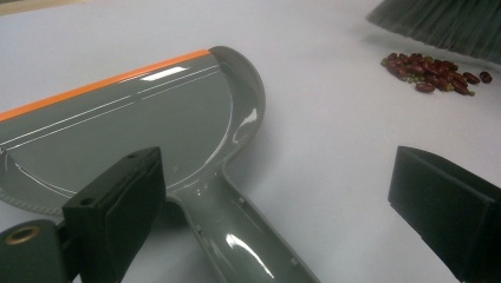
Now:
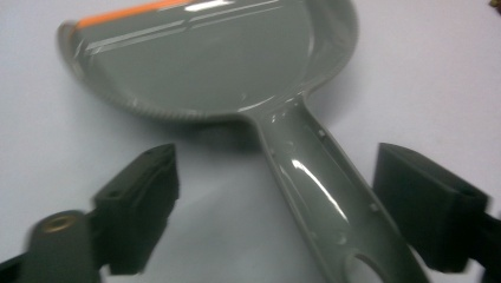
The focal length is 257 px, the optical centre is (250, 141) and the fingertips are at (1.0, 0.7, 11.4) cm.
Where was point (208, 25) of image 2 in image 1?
[132, 104]
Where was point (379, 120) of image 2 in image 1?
[298, 178]
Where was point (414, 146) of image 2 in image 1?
[328, 199]
